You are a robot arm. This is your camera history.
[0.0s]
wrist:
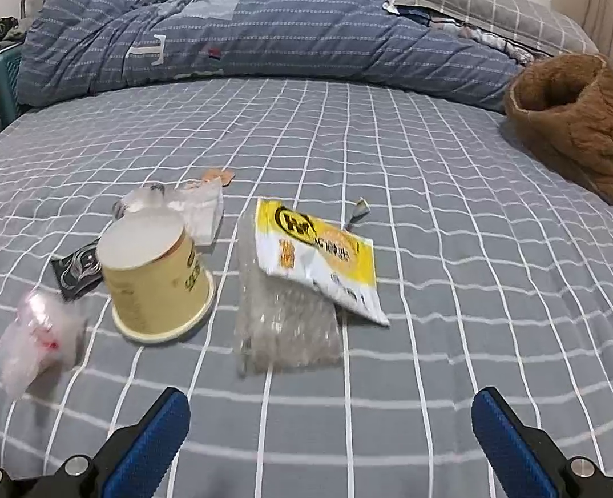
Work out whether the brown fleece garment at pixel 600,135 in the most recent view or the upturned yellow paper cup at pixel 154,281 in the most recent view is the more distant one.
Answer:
the brown fleece garment
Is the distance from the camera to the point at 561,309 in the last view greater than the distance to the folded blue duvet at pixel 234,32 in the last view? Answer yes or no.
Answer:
no
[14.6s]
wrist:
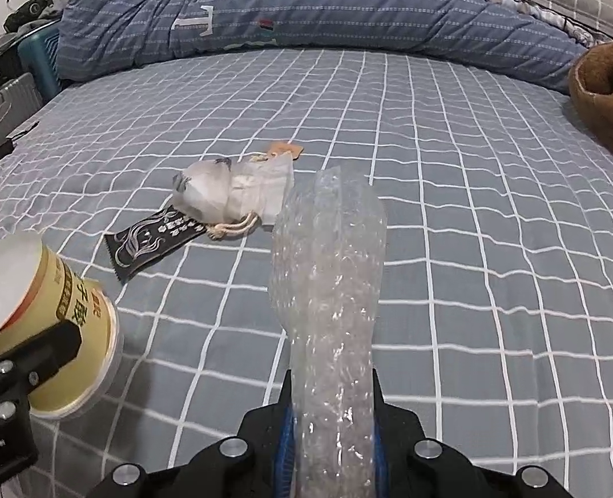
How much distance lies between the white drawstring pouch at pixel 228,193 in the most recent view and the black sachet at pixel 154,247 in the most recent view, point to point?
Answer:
3.2 inches
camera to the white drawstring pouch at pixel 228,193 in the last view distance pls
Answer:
11.3 inches
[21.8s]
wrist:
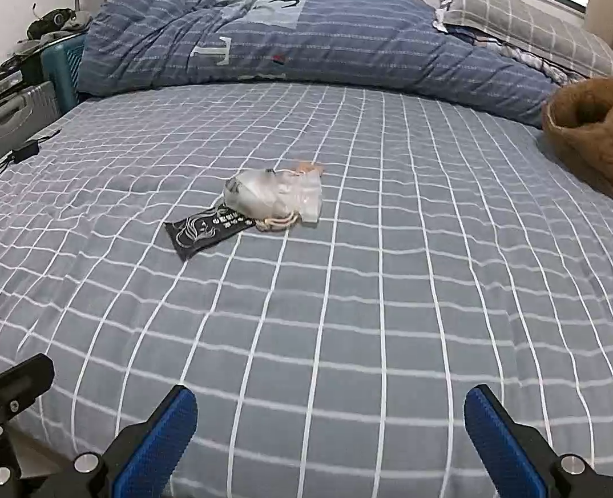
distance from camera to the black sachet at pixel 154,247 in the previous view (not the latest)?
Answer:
11.4 inches
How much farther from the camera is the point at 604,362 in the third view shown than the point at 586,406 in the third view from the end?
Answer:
2.0 inches
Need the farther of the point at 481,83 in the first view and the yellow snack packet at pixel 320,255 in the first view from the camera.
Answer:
the point at 481,83 in the first view
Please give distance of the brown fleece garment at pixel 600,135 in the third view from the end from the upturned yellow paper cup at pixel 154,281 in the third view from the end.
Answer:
25.7 inches
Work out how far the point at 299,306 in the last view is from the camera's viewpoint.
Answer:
11.5 inches
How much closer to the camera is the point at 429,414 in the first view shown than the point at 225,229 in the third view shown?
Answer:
7.4 inches
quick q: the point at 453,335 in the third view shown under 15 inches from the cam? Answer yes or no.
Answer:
yes
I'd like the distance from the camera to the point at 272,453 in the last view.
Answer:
8.0 inches
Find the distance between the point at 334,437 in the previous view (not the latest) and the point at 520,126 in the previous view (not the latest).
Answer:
22.2 inches
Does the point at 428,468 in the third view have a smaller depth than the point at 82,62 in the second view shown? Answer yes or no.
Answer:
yes
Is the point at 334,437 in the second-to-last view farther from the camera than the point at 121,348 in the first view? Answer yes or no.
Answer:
no
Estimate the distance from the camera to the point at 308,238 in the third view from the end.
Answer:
9.9 inches
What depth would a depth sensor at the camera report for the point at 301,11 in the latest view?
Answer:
32.1 inches
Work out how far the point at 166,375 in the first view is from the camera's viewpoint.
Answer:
8.2 inches
